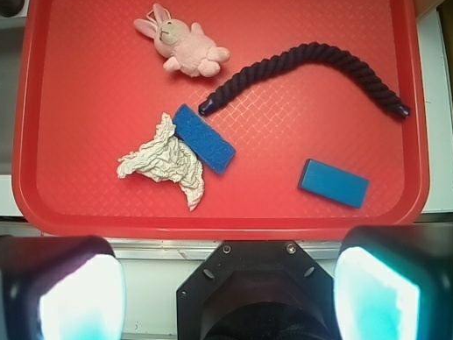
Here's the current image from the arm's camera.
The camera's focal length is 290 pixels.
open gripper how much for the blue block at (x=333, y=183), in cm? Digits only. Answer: 3
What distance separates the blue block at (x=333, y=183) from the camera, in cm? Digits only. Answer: 28
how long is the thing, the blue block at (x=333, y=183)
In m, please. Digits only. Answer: 0.07
